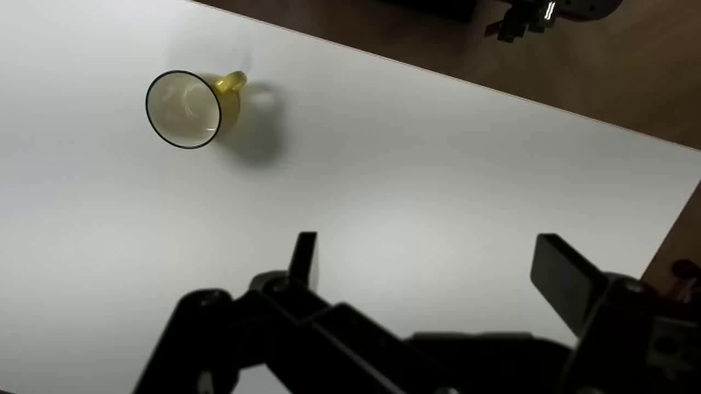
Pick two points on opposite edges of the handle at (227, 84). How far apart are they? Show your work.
Physical size: about 4.3 cm
Edges: (217, 90), (246, 76)
Apparent size = sqrt((246 - 217)^2 + (90 - 76)^2) = 32 px
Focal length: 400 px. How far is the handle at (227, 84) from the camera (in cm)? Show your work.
Distance from the camera = focal length * physical size / apparent size = 400 * 4.3 / 32 = 53.8 cm
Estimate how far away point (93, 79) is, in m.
0.592
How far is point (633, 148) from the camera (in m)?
0.571
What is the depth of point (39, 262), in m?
0.706
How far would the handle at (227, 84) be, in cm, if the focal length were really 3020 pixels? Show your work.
Distance from the camera = focal length * physical size / apparent size = 3020 * 4.3 / 32 = 405.8 cm
